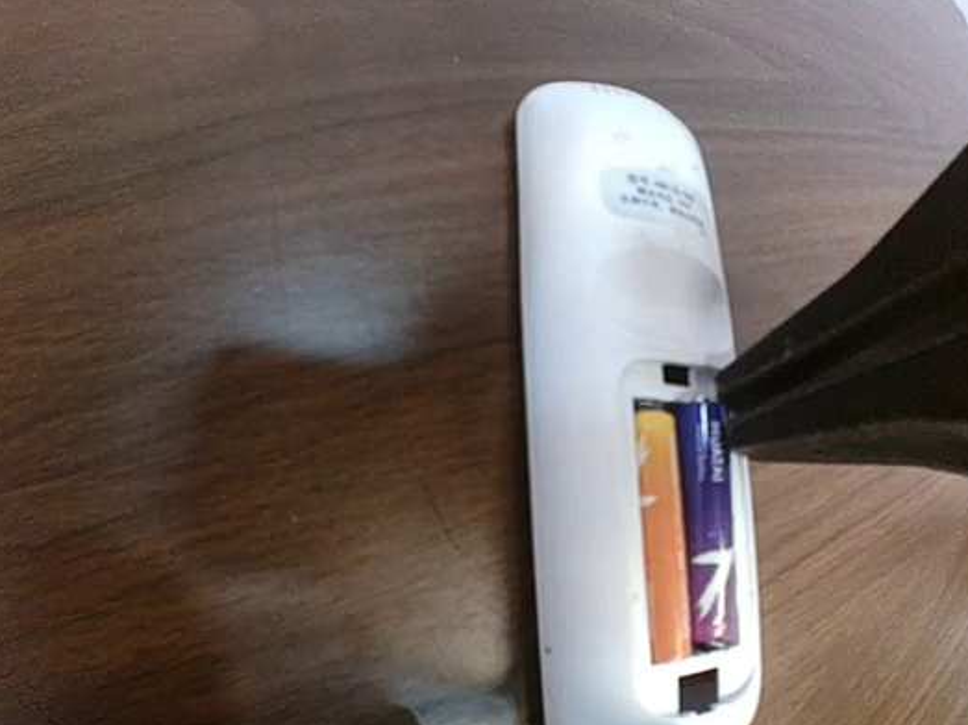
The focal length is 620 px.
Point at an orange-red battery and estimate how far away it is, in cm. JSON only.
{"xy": [659, 491], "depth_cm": 10.4}
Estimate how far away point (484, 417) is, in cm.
11.1
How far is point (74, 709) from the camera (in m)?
0.068
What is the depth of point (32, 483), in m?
0.070
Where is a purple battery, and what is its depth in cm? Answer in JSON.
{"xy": [702, 418], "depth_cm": 10.9}
